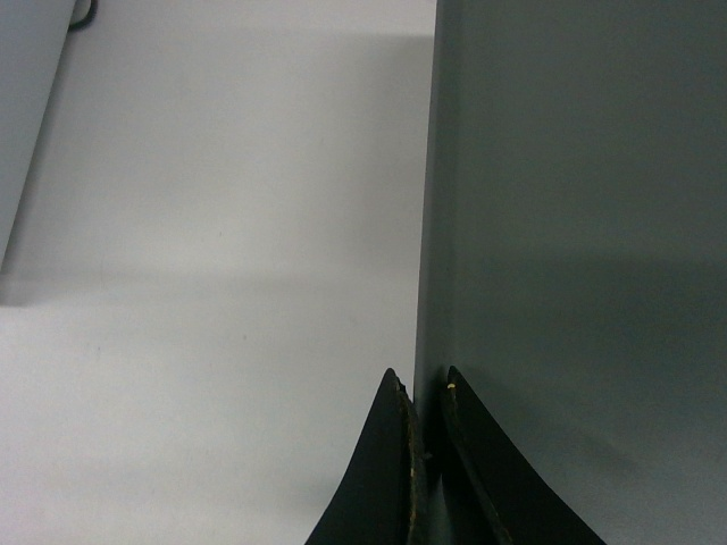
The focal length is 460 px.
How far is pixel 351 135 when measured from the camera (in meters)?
0.252

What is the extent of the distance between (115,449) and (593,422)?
19.4 cm

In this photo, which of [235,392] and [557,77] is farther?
[235,392]

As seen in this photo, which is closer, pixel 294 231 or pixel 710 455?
pixel 710 455

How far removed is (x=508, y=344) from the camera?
0.351 feet

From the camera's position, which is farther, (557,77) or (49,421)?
(49,421)

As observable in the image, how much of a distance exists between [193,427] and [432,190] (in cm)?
15.2

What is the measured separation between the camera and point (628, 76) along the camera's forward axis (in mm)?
131

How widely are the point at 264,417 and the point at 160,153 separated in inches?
6.08

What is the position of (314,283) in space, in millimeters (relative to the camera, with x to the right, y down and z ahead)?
(-28, 0, 223)

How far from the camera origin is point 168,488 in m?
0.195

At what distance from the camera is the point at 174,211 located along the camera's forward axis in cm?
23.7

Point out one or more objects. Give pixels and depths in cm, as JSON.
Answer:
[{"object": "silver tray", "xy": [579, 227], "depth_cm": 11.8}]

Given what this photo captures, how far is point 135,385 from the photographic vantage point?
20.9 centimetres

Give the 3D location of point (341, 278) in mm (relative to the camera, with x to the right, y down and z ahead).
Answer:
(-15, -2, 224)

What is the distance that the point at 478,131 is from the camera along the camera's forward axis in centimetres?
12.6

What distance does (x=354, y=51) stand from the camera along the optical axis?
0.270 metres

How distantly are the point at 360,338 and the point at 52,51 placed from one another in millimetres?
212
